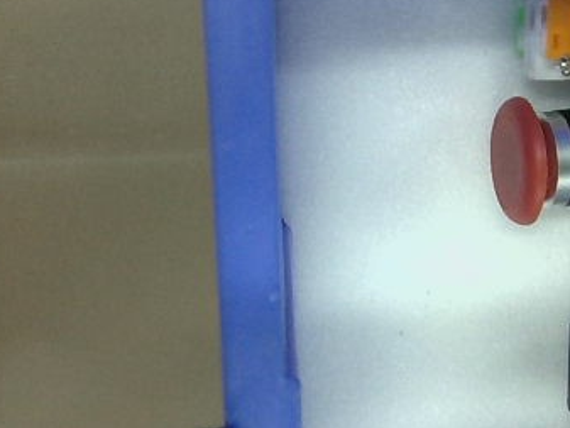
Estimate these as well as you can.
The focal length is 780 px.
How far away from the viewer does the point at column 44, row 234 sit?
About 27.8 cm.
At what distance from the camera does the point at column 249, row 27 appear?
About 12.7 cm.
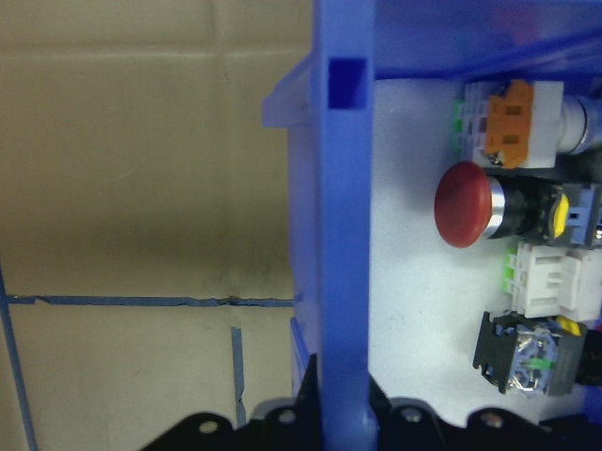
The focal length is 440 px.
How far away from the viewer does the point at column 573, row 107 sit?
About 27.3 cm.
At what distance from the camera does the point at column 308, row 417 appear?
About 11.5 cm.
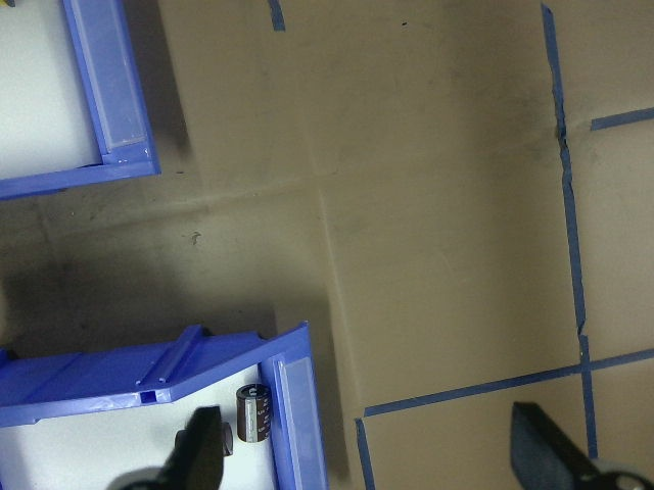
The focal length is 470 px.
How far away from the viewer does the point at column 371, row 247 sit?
About 44.0 cm.
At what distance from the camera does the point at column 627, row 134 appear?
About 43.2 cm.
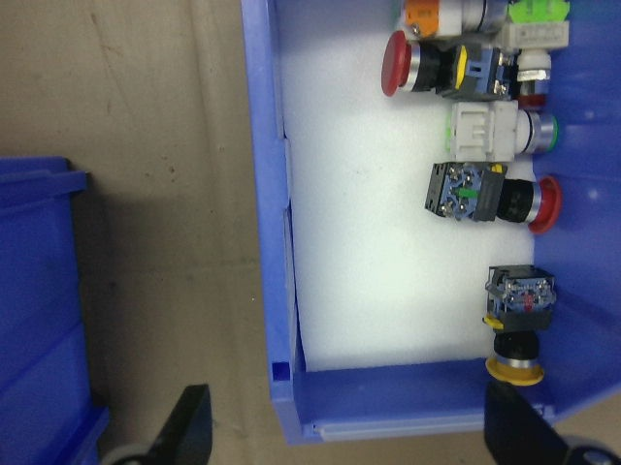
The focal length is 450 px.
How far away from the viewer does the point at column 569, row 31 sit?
About 25.1 cm.
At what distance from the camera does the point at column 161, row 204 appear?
About 31.4 cm.
